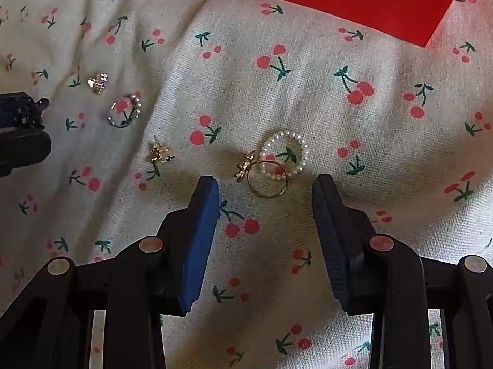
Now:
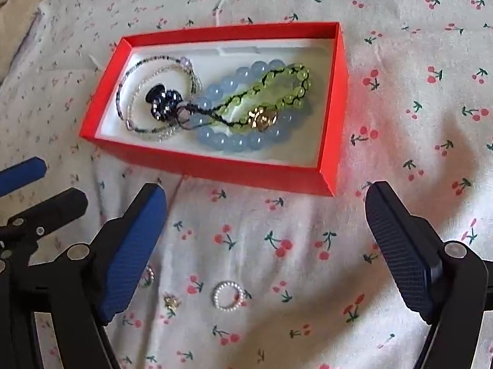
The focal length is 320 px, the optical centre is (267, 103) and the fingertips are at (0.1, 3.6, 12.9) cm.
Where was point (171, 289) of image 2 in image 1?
[164, 133]
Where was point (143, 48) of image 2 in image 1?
out of view
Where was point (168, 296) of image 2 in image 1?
[157, 144]
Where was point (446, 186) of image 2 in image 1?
out of view
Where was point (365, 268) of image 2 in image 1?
[468, 142]
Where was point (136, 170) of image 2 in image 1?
out of view
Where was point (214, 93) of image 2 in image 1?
out of view
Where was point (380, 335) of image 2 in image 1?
[486, 232]
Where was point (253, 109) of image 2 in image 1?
out of view
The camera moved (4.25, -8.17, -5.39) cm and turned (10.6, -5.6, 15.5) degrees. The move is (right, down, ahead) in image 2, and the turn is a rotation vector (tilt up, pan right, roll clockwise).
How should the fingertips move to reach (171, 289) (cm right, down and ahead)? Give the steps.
Match in image 1: (164, 133)
Lens distortion: too large to triangulate
Depth by eye ≈ 18.8 cm
Right of the camera ≈ -6.7 cm
Down from the camera ≈ 13.0 cm
From the fingertips = (right, down, depth) - fingertips = (-6.7, 13.0, 18.8) - (0.1, 3.6, 12.9) = (-6.8, 9.4, 5.9) cm
Would closing now pinch that exact spot? no
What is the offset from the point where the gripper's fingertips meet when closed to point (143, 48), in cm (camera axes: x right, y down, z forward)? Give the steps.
Match in image 1: out of view, so can't triangulate
Depth by eye ≈ 25.0 cm
Right of the camera ≈ -10.4 cm
Down from the camera ≈ -4.6 cm
From the fingertips = (right, down, depth) - fingertips = (-10.4, -4.6, 25.0) - (0.1, 3.6, 12.9) = (-10.5, -8.2, 12.1) cm
Would closing now pinch that exact spot? no
